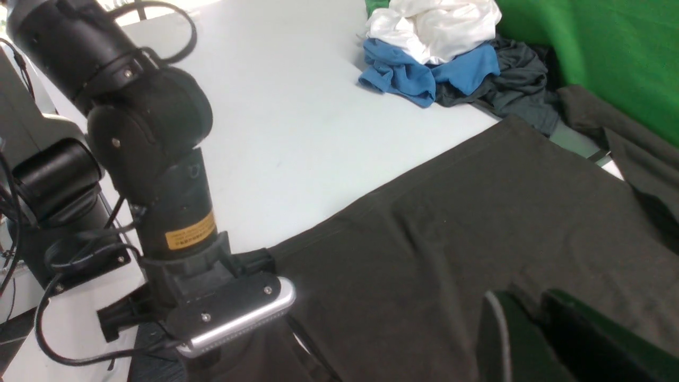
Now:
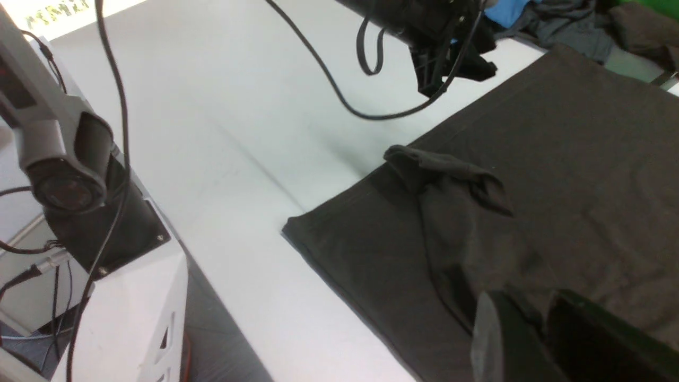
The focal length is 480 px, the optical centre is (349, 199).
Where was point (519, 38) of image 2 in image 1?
[477, 105]
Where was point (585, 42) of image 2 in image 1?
[535, 116]
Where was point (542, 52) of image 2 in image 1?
[496, 120]
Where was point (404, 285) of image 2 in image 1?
[355, 325]
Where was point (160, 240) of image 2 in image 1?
[120, 261]
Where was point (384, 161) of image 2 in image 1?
[347, 205]
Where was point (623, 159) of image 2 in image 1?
[559, 225]
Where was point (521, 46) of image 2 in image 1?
[478, 112]
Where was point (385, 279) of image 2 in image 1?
[338, 317]
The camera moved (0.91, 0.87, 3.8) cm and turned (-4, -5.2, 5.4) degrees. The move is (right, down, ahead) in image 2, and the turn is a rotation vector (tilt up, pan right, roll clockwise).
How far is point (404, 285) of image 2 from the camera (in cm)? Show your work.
In image 1: (355, 325)
Lens distortion: small
With the camera's turn undone = (355, 325) rotated by (4, 5.2, -5.4) degrees = (408, 287)
Disparity in x = 408 - 404 = 4 px, too small to triangulate
Estimated depth ≈ 48.5 cm
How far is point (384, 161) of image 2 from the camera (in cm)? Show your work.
In image 1: (347, 205)
Lens distortion: small
With the camera's turn undone = (347, 205) rotated by (4, 5.2, -5.4) degrees = (390, 170)
Disparity in y = 170 - 161 = 9 px, too small to triangulate
Estimated depth ≈ 60.4 cm
